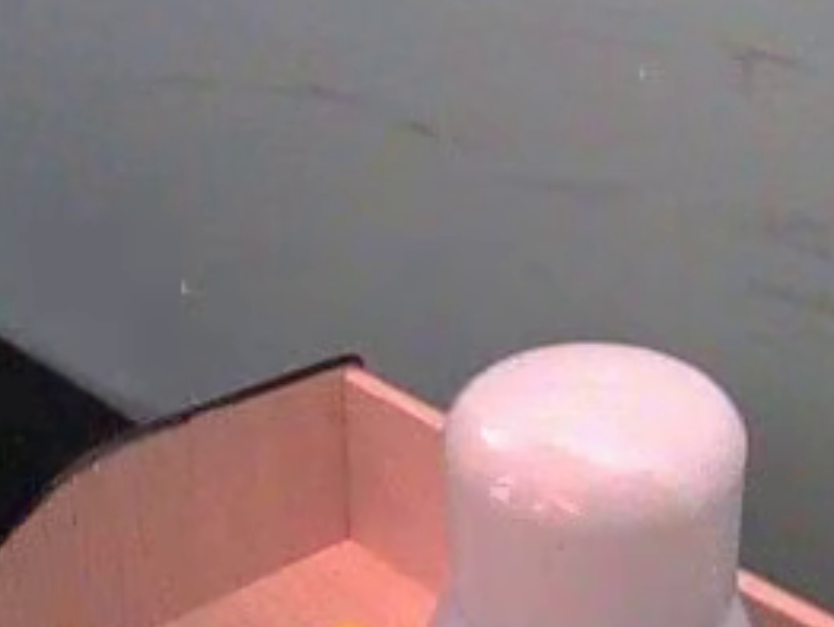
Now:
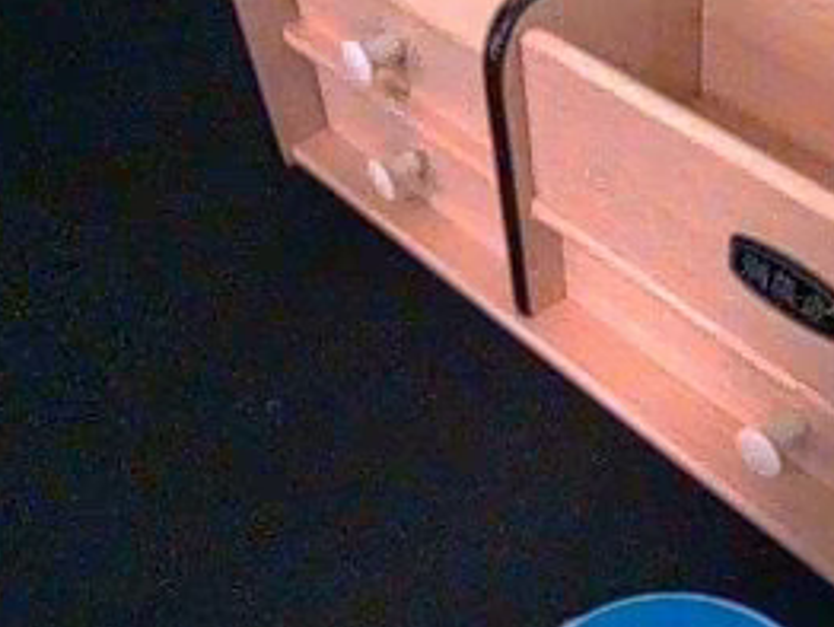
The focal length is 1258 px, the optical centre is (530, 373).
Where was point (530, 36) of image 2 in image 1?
out of view
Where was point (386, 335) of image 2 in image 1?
out of view
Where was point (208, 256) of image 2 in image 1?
out of view
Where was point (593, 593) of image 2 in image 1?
out of view
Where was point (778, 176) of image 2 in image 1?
out of view
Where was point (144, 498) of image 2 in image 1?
out of view
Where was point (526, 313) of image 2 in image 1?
out of view
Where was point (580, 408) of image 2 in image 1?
out of view
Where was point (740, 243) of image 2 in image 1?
out of view
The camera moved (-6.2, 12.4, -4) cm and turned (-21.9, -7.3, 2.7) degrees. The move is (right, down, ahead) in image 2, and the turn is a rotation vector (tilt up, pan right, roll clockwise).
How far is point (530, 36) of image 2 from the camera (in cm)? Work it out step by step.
In image 1: out of view, so can't triangulate
Depth by eye ~ 26.6 cm
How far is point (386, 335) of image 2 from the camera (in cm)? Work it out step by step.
In image 1: out of view, so can't triangulate
Depth by eye ~ 33.8 cm
